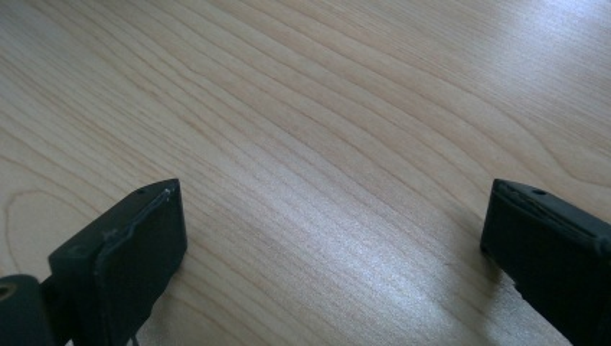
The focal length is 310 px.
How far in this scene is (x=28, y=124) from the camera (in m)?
0.119

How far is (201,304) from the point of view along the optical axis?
0.296 feet

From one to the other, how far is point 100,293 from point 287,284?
51 millimetres

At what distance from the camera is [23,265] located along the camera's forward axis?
0.095 m

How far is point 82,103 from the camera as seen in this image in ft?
0.405

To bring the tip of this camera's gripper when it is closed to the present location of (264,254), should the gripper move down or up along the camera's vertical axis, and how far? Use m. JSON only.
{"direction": "down", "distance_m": 0.019}

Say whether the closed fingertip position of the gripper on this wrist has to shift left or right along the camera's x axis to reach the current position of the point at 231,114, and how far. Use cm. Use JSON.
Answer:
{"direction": "left", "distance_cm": 3.7}

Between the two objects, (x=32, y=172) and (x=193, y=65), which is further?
(x=193, y=65)

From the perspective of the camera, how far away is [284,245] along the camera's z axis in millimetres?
98

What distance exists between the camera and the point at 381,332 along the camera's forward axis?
0.087m

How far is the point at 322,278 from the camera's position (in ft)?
0.307

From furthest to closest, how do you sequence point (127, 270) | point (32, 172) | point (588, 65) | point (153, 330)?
point (588, 65) > point (32, 172) > point (153, 330) > point (127, 270)

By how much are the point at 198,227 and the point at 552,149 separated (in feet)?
0.420

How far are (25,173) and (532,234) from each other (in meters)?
0.154

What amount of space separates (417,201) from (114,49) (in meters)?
0.141

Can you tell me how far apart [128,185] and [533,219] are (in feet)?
0.384

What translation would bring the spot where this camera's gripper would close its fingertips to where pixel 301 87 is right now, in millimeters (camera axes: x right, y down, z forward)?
(-10, -41, 14)

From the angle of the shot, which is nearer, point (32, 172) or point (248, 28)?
point (32, 172)

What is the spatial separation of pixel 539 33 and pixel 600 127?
51 mm

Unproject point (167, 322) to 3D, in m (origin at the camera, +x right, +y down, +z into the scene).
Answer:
(-0.039, 0.042, 0.088)

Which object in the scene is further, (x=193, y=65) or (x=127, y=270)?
(x=193, y=65)

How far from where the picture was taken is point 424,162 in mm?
111

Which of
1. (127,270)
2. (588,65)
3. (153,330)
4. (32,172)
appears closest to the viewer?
(127,270)

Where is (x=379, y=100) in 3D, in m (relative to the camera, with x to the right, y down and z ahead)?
(0.030, -0.029, 0.124)

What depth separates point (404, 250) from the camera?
0.319 ft

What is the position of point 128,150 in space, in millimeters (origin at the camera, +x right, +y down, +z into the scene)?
(-64, -8, 114)

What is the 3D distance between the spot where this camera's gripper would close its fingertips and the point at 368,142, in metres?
0.023
